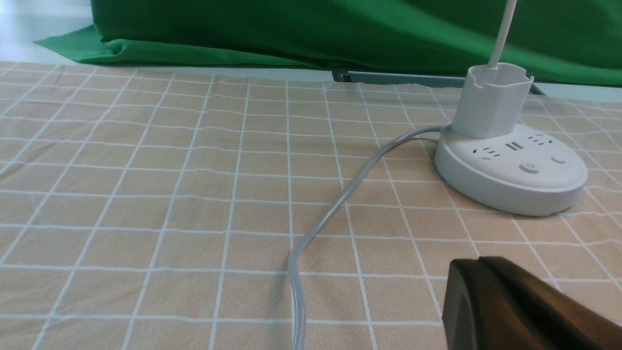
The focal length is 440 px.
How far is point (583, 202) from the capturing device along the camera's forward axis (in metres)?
0.401

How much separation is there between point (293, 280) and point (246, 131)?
0.203 meters

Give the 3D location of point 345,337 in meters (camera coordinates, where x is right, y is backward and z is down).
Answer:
(0.020, -0.266, 0.095)

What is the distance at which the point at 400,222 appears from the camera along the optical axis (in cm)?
35.6

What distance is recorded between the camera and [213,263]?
304 millimetres

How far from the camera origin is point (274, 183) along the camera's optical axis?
0.385 meters

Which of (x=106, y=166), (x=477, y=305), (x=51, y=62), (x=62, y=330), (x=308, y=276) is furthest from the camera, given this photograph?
(x=51, y=62)

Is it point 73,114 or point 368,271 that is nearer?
point 368,271

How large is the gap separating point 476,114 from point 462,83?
22.1cm

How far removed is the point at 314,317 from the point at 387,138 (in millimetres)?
245

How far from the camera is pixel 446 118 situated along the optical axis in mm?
515

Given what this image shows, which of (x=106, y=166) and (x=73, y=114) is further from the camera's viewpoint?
(x=73, y=114)

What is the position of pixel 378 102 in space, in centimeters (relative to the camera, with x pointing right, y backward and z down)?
(8.1, -53.8, -9.6)

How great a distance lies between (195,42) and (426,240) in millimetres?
417

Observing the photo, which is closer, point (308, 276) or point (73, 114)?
point (308, 276)

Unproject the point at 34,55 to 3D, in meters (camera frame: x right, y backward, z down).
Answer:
(-0.354, -0.560, -0.159)

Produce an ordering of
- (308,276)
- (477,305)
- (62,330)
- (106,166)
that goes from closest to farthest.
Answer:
(477,305) → (62,330) → (308,276) → (106,166)

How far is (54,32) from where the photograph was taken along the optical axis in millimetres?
631

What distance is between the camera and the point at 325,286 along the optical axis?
0.296 metres

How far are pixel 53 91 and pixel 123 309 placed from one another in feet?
1.084

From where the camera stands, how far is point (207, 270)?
0.299 m

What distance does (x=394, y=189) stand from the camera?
0.392m

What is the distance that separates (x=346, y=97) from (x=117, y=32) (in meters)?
0.313
